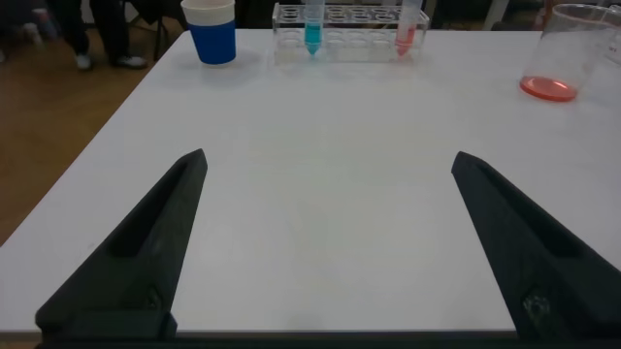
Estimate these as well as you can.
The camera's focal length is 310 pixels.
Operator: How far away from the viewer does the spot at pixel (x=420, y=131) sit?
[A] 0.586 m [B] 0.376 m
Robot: B
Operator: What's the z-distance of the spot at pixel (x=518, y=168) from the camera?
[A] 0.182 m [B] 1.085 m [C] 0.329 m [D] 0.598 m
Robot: C
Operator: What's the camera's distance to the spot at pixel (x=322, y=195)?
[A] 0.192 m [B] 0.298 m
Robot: B
